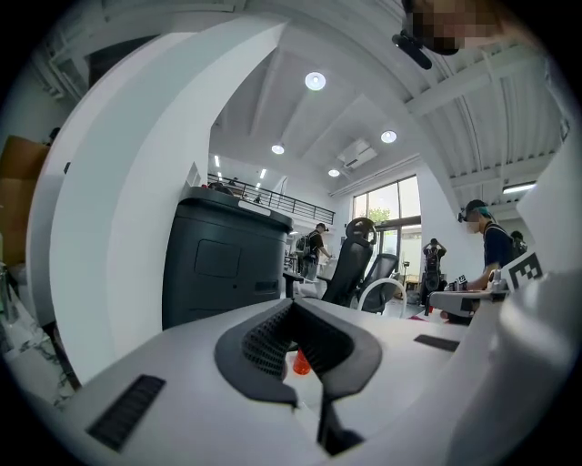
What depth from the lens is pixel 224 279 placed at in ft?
1.50

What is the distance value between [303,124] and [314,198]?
3.20 meters

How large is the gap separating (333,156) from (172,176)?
6056 millimetres

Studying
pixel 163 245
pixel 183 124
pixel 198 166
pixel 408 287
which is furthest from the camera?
pixel 408 287

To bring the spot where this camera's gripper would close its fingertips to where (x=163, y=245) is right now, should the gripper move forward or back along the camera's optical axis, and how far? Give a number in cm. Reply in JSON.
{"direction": "forward", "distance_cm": 19.6}

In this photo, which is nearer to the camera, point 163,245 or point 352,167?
point 163,245

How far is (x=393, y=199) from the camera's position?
435.5cm

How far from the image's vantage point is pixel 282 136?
472.6cm

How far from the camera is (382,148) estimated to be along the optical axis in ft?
13.18

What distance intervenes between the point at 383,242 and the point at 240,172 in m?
6.42

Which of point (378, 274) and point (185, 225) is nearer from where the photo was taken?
point (185, 225)

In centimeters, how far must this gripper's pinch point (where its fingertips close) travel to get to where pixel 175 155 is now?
40.6

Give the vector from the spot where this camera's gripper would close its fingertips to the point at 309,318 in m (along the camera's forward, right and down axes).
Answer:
(-0.023, 0.005, 0.006)

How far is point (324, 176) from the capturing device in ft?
20.65

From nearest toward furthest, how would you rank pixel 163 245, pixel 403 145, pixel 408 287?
pixel 163 245
pixel 408 287
pixel 403 145

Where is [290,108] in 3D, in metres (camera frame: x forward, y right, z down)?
(3.644, 0.003, -4.144)

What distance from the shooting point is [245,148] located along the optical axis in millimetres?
5052

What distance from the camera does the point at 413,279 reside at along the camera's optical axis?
3061 millimetres

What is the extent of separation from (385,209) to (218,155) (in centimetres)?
694.8

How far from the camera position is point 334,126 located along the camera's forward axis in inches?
152.57

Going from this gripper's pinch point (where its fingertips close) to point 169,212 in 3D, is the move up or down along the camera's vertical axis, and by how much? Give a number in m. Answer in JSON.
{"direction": "up", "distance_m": 0.113}

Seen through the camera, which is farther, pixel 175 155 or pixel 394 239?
pixel 394 239

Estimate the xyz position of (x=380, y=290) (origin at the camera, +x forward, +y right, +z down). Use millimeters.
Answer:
(1213, 926, 587)

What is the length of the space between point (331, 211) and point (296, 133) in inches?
150.34

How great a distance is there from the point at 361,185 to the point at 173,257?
21.198 feet

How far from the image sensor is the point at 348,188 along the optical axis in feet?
19.07

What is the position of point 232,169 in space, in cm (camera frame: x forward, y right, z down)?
(534.8, -248.8, -274.8)
